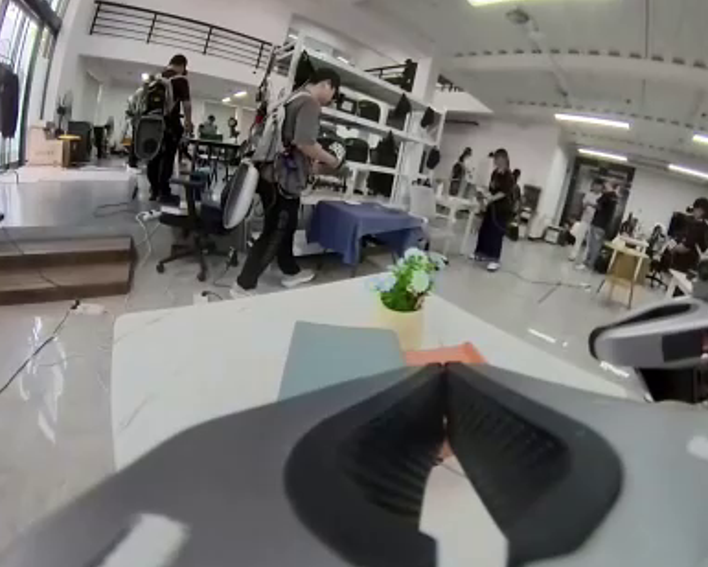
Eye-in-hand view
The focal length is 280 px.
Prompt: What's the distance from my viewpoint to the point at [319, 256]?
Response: The point at [319, 256] sits about 2903 millimeters away.

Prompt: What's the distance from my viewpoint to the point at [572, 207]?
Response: The point at [572, 207] sits about 4352 millimeters away.

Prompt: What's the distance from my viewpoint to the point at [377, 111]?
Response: The point at [377, 111] sits about 2525 millimeters away.

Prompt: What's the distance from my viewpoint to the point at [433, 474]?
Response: The point at [433, 474] sits about 302 millimeters away.

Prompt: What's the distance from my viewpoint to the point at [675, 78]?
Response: The point at [675, 78] sits about 1058 millimeters away.

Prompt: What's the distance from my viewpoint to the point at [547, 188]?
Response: The point at [547, 188] sits about 4065 millimeters away.

